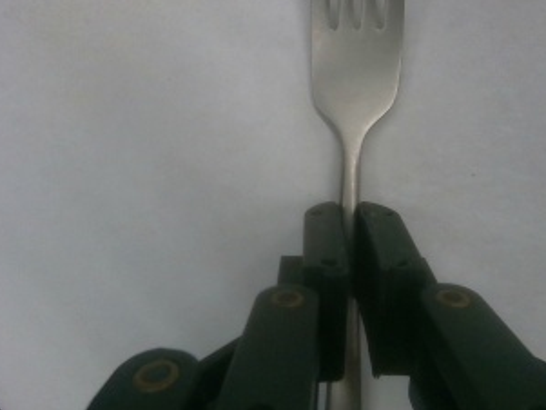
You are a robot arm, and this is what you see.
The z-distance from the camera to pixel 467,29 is 0.102 m.
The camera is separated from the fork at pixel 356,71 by 0.086 m.
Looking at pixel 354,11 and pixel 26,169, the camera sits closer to pixel 354,11.
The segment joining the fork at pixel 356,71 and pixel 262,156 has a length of 0.038 m.
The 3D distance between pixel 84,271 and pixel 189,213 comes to 0.037 m.
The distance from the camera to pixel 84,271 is 0.124 m.
